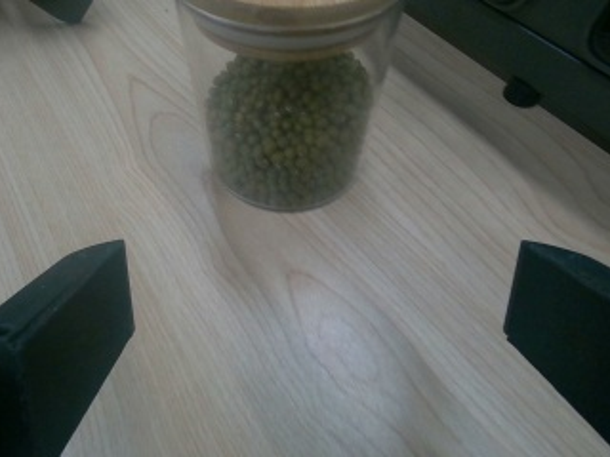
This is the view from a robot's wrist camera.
Given 58mm, is the green-bean jar at (x=288, y=115) nearer the camera than that? (Y/N)
N
hey which is further back, pixel (x=519, y=178) or pixel (x=372, y=320)
My answer is pixel (x=519, y=178).
